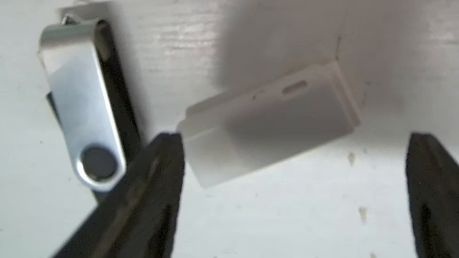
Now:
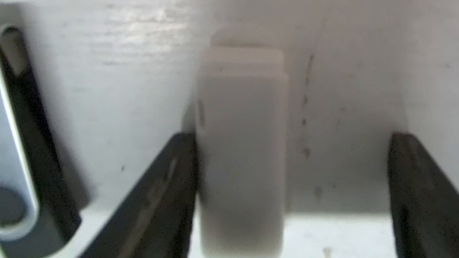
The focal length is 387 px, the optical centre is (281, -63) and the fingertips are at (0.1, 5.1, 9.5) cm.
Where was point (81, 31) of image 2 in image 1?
[154, 23]
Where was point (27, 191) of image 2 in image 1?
[117, 151]
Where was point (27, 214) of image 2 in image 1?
[118, 170]
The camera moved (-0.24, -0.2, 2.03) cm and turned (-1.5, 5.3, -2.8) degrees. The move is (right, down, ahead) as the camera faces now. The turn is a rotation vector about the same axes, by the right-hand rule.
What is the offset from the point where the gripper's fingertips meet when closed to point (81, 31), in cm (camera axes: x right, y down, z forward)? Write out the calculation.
Same point in image 1: (154, 23)
Lens distortion: small
With the camera's turn undone = (154, 23) rotated by (1.5, -5.3, 2.8) degrees = (110, 8)
Disparity in x = 110 - 81 = 29 px
Pixels from centre = 110 - 281 = -171 px
Depth = (focal length * move right - pixels from centre * move ahead) / disparity = (387 * (-0.24) - (-171) * 2.03) / 29 = (-92.88 - (-347.13)) / 29 = 254.25 / 29 = 8.8 cm
Right of the camera = (x - centre x) * depth / focal length = (81 - 281) * 8.8 / 387 = -4.5 cm
Down from the camera = (y - centre y) * depth / focal length = (31 - (-63)) * 8.8 / 387 = 2.1 cm
Offset = (right, down, depth) - fingertips = (-4.5, 2.1, 8.8) - (0.1, 5.1, 9.5) = (-4.6, -3.0, -0.7) cm
Between the fingers? no
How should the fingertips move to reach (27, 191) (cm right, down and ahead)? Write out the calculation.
Same point in image 1: (117, 151)
Lens distortion: small
With the camera's turn undone = (117, 151) rotated by (1.5, -5.3, 2.8) degrees = (65, 138)
Disparity in y = 138 - 191 = -53 px
Pixels from centre = 138 - (-63) = 201 px
Depth = (focal length * move down - pixels from centre * move ahead) / disparity = (387 * (-0.2) - 201 * 2.03) / (-53) = (-77.4 - 408.03) / (-53) = -485.43 / (-53) = 9.2 cm
Right of the camera ≈ -6.1 cm
Down from the camera ≈ 5.6 cm
Offset = (right, down, depth) - fingertips = (-6.1, 5.6, 9.2) - (0.1, 5.1, 9.5) = (-6.2, 0.5, -0.3) cm
Between the fingers? no
